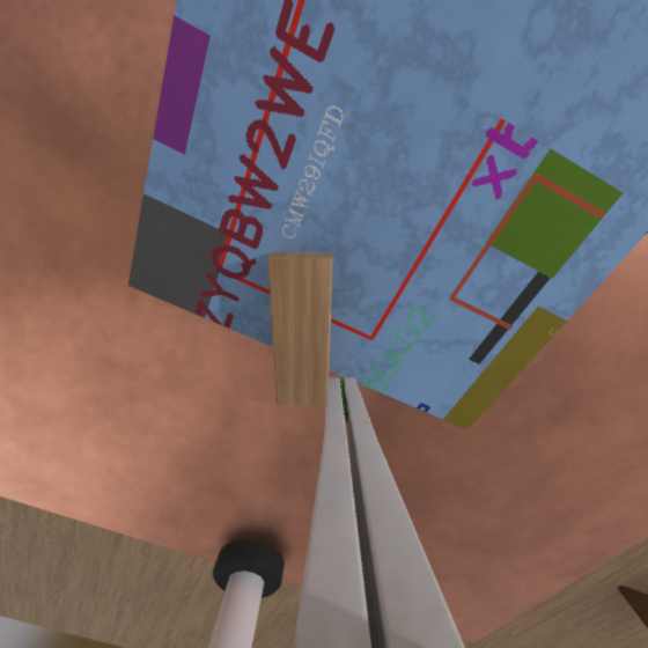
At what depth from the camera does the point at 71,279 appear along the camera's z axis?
213mm

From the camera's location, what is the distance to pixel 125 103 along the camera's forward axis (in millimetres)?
166

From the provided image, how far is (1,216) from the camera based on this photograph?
7.72 inches

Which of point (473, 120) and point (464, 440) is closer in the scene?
point (473, 120)

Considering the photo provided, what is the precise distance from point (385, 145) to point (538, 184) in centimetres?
10.3

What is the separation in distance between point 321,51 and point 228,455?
0.340 m

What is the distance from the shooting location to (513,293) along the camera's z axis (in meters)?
0.199

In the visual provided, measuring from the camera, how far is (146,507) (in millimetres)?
321

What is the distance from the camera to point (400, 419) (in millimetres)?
252

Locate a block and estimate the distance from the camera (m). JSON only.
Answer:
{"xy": [301, 325], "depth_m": 0.188}

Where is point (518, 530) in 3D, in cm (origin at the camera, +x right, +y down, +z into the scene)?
(22.8, 24.1, 30.7)

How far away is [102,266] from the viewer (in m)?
0.207

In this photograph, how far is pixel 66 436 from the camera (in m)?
0.281

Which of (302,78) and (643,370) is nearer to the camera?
(302,78)

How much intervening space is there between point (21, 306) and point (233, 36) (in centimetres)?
26.5

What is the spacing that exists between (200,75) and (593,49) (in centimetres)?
22.3

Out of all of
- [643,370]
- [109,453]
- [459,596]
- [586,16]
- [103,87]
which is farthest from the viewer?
[459,596]

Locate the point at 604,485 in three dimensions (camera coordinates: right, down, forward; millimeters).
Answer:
(292, 168, 273)
